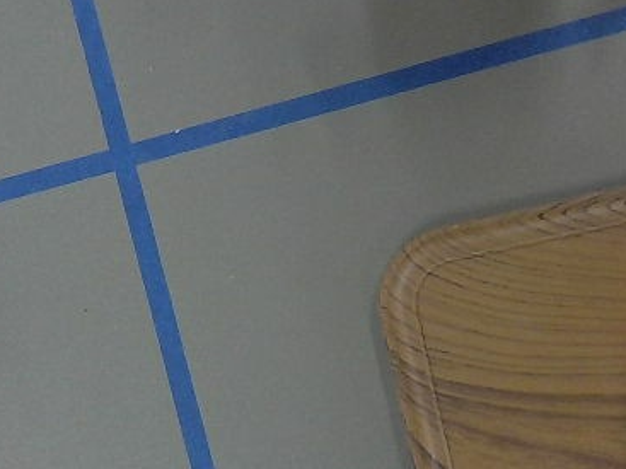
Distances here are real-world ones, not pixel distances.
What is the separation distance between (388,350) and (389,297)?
2.4 cm

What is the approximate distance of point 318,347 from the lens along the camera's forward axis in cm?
34.5

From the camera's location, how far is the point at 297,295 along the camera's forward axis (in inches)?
13.61

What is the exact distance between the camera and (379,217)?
346 millimetres

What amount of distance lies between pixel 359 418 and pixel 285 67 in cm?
15.7

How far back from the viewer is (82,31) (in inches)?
13.75

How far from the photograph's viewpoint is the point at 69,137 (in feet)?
1.145

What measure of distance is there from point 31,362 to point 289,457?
122 millimetres

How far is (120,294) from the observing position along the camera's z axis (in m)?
0.348

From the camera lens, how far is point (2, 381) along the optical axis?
1.143ft

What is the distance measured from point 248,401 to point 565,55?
0.203m

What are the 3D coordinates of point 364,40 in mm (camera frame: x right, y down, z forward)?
(22, -85, 347)

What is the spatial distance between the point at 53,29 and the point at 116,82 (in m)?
0.037

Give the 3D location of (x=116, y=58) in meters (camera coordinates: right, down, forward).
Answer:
(-0.087, -0.078, 0.349)

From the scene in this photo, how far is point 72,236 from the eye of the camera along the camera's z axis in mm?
349

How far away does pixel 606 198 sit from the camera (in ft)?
1.092

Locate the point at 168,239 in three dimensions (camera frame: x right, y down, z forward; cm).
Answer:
(-6.4, 0.2, 34.8)

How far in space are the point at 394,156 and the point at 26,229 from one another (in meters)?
0.167
